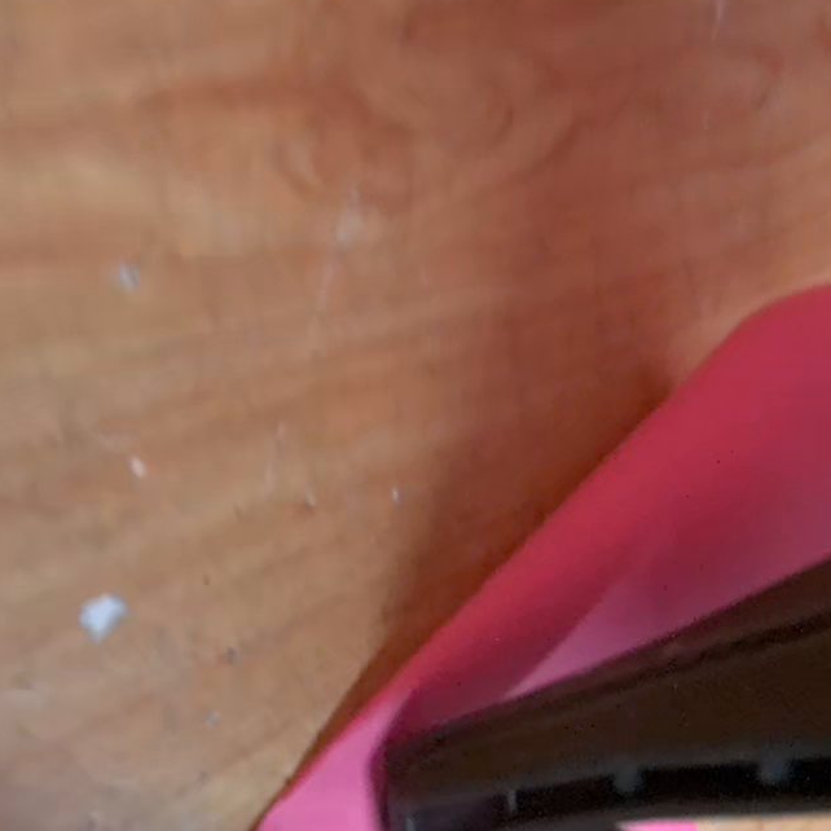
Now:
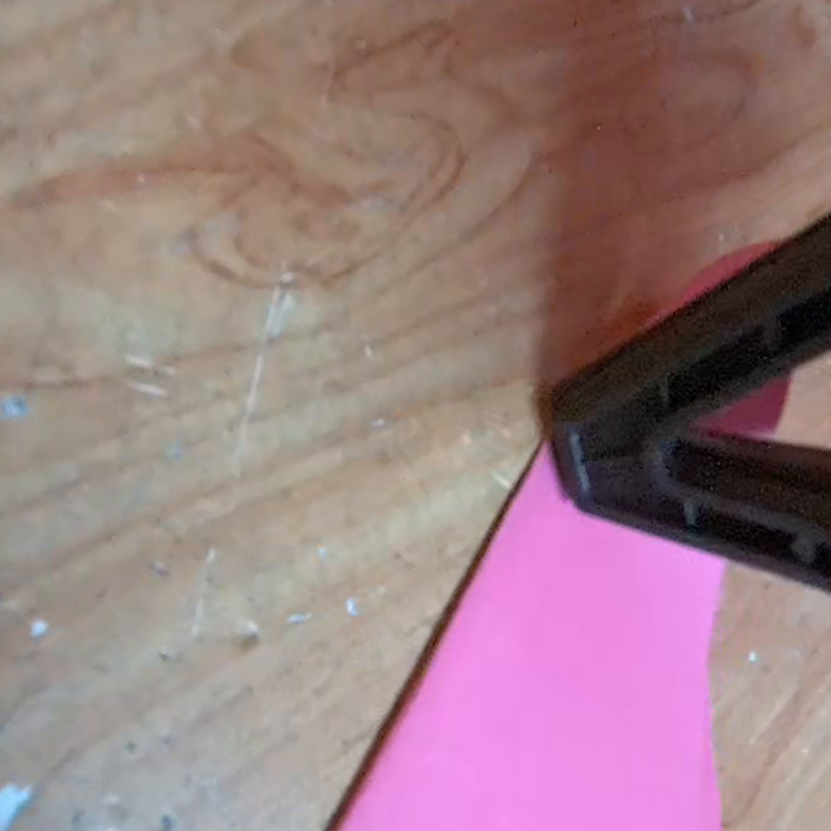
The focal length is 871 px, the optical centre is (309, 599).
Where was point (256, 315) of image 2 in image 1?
[328, 226]
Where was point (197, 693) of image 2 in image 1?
[263, 546]
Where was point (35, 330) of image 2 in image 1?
[147, 215]
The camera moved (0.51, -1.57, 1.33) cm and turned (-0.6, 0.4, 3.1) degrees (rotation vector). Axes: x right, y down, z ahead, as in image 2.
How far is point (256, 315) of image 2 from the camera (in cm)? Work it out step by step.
Match in image 1: (328, 226)
Lens distortion: small, but non-square pixels can throw off triangulation
Estimated depth ~ 9.6 cm
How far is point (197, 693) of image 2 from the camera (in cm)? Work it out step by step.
Match in image 1: (263, 546)
Lens distortion: small
Corrected for the turn = (263, 546) rotated by (0.6, -0.4, -3.1) degrees = (254, 540)
Shift in y = 540 - 693 = -153 px
Pixels from centre = 540 - 599 = -59 px
Depth = (focal length * move down - pixels from centre * move ahead) / shift = (871 * (-1.57) - (-59) * 1.33) / (-153) = (-1367.47 - (-78.47)) / (-153) = -1289 / (-153) = 8.4 cm
